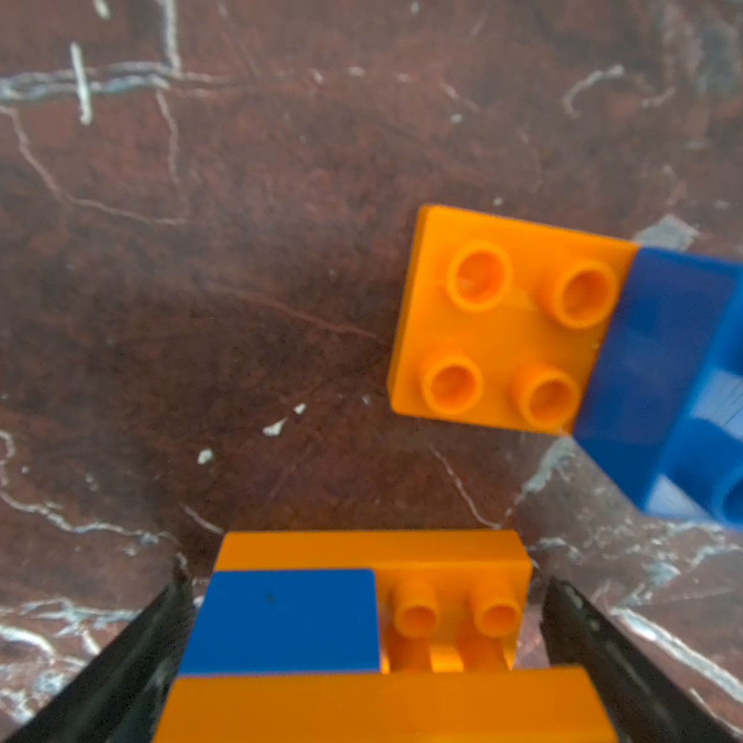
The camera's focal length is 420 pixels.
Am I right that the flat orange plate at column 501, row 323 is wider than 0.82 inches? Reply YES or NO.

YES

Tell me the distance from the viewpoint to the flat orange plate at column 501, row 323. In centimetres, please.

6.5 centimetres

